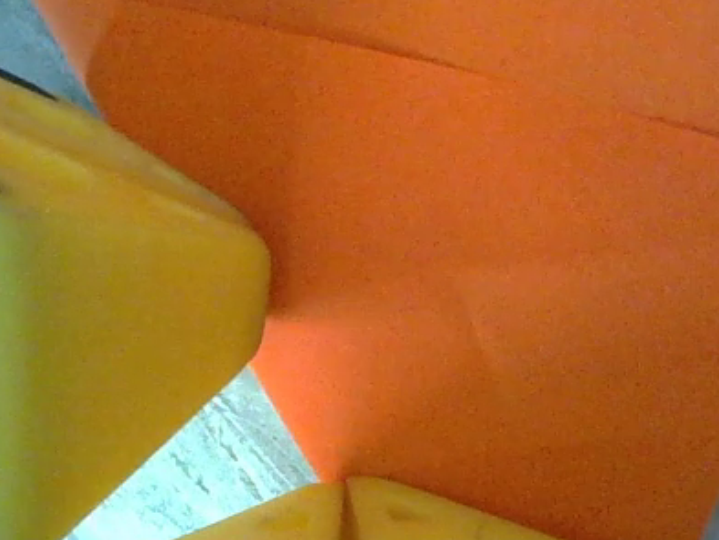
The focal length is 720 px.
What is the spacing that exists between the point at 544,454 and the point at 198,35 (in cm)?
6.2

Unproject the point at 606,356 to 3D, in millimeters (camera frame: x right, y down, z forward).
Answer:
(23, 8, 68)

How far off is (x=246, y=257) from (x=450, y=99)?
2.7 centimetres

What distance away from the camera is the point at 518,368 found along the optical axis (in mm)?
73

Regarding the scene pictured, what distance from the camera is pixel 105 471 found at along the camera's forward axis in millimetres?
67

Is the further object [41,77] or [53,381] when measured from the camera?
[41,77]

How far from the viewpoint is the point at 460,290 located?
7.4cm

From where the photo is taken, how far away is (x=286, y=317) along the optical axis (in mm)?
88

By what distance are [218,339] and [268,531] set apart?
21 millimetres

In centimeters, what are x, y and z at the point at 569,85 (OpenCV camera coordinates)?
(1.9, -1.7, 6.4)

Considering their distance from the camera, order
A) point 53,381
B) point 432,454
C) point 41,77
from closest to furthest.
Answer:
point 53,381, point 432,454, point 41,77

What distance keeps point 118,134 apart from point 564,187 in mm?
59

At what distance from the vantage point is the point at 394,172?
0.075 m

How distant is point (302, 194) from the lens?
3.23 inches

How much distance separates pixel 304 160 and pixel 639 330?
0.130 feet

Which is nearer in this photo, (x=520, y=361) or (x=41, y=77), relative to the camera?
(x=520, y=361)

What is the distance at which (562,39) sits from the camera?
0.063 meters

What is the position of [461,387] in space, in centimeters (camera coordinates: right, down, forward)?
(1.1, 1.2, 7.7)

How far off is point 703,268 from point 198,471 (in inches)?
3.19

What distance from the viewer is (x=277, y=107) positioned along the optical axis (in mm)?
81

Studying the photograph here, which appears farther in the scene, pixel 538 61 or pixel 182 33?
pixel 182 33

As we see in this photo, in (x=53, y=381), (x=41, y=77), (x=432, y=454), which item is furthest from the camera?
(x=41, y=77)

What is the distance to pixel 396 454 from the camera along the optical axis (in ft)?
0.277
